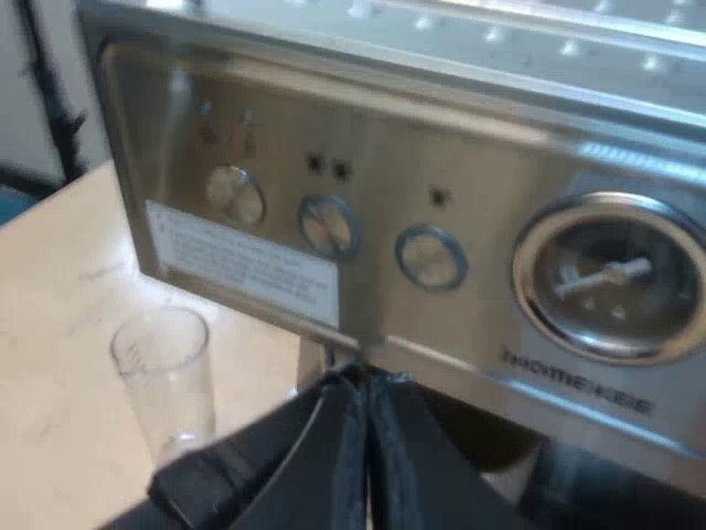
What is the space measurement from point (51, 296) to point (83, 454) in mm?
175

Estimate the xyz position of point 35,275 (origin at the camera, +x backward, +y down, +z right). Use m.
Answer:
(-0.591, -0.002, -0.284)

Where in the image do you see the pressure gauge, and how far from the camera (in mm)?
(606,276), 159 mm

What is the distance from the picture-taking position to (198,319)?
0.392m

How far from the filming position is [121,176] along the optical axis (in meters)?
0.213

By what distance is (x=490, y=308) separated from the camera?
0.176 m

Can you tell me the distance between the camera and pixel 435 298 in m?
0.182

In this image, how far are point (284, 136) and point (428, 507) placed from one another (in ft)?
0.400

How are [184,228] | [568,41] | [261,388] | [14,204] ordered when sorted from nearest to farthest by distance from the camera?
1. [568,41]
2. [184,228]
3. [261,388]
4. [14,204]

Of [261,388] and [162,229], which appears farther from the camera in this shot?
[261,388]

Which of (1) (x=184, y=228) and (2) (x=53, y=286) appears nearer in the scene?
(1) (x=184, y=228)

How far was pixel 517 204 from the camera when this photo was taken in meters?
0.155

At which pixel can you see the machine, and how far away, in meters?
(441, 166), 0.158 meters

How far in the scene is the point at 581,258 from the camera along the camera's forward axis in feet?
0.521

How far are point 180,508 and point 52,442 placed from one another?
30.2cm

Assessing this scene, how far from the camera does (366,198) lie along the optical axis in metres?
0.173

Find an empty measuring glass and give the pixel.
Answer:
[166,381]

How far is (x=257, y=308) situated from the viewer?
0.724 ft

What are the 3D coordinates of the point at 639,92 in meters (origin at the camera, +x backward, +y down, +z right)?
(-0.137, -0.037, 0.056)

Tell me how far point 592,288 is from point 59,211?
62.0 centimetres
